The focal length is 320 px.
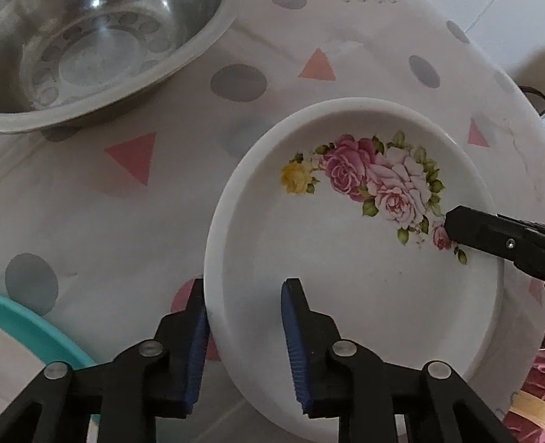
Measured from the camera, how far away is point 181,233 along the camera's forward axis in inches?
5.19

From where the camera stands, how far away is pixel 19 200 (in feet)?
0.388

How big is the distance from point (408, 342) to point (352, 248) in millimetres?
54

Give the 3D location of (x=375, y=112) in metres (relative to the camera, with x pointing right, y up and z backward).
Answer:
(0.047, 0.048, -0.131)

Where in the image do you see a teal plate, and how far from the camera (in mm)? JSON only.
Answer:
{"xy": [42, 334], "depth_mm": 102}

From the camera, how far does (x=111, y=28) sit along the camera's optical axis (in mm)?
154

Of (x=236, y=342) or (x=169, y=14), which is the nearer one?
(x=236, y=342)

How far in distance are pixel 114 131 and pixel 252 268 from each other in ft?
0.311

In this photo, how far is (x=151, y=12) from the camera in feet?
0.527

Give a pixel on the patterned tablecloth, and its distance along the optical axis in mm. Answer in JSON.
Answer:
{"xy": [125, 206], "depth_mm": 130}

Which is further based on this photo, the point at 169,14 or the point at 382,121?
the point at 169,14

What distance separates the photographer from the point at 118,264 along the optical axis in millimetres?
123

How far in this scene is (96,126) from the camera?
0.447 ft

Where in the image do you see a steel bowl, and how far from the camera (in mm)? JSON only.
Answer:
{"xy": [94, 30], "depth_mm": 151}

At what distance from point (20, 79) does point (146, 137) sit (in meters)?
0.101

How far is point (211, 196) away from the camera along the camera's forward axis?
5.46 inches

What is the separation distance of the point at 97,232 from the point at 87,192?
20 mm

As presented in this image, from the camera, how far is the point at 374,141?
13.8 centimetres

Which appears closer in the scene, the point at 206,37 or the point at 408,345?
the point at 206,37

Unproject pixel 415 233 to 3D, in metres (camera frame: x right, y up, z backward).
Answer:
(0.070, -0.006, -0.143)
